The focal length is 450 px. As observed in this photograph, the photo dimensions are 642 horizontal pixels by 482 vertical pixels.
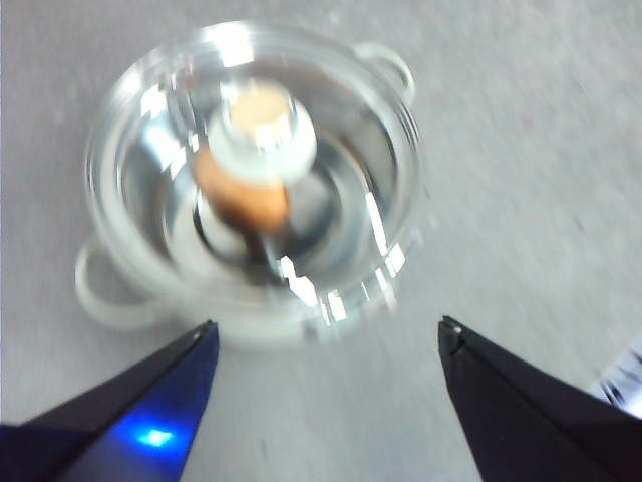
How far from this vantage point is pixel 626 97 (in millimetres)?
547

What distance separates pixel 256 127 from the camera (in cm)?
27.6

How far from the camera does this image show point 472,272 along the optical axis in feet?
1.511

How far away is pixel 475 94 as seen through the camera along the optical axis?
0.535 m

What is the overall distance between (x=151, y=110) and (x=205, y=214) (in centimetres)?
9.7

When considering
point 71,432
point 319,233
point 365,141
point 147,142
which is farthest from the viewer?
point 319,233

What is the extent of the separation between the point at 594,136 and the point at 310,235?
35.2 cm

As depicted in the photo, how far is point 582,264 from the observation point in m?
0.471

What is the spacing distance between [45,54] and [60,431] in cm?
57.8

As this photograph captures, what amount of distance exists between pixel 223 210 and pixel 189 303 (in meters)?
0.100

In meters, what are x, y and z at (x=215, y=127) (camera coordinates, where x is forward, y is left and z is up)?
(0.300, 0.074, 0.076)

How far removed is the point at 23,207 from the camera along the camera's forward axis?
455 millimetres

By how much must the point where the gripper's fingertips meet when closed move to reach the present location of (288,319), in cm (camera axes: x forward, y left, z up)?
(20.2, 2.9, -3.0)

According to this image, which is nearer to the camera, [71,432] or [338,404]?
[71,432]

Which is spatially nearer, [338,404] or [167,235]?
[167,235]

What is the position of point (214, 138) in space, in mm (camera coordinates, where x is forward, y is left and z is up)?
(300, 75, 68)

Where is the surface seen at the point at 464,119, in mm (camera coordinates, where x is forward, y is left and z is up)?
(522, -156, 139)

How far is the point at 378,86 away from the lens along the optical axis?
0.369 meters

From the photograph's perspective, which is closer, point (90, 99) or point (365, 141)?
point (365, 141)

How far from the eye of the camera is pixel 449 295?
451mm

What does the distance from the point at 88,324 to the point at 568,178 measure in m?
0.512

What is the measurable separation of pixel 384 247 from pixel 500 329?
0.641ft

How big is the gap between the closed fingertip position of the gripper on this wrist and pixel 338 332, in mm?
306

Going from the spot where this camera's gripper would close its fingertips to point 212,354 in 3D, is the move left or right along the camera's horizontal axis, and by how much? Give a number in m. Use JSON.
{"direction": "left", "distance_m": 0.032}

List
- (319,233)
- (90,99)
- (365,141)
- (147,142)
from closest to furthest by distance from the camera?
(147,142) → (365,141) → (319,233) → (90,99)

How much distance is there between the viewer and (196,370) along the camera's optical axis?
0.371ft

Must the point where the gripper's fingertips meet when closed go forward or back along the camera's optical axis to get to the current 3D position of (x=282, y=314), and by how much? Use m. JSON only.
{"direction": "forward", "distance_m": 0.188}
